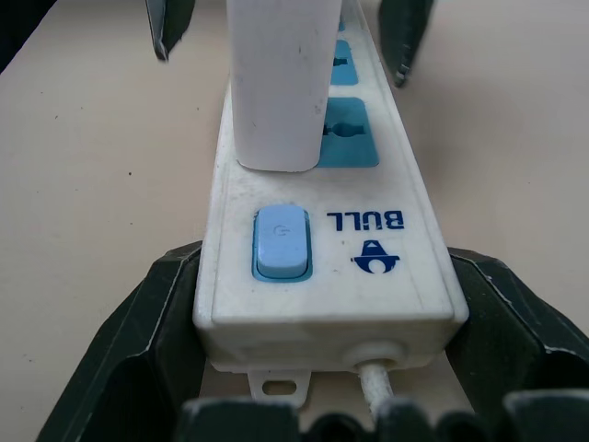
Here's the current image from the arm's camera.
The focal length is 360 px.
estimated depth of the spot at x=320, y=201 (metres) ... 0.09
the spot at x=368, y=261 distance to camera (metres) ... 0.08
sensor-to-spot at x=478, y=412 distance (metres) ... 0.07
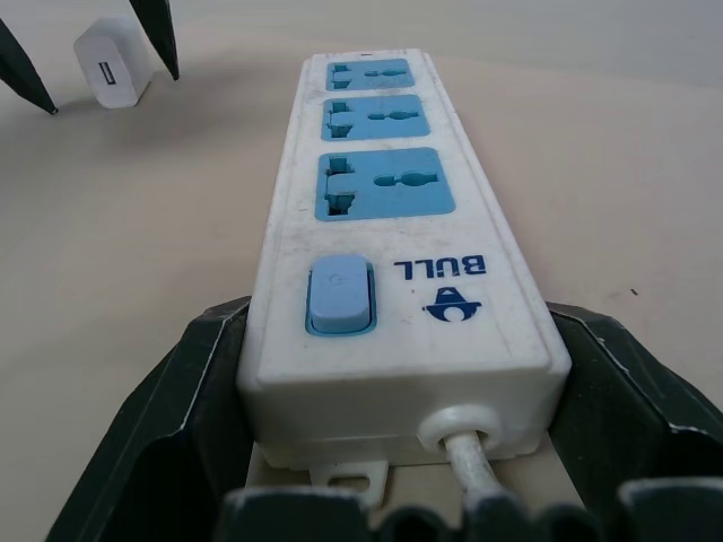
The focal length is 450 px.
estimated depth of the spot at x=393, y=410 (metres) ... 0.08
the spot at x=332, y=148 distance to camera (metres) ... 0.13
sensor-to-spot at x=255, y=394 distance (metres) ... 0.07
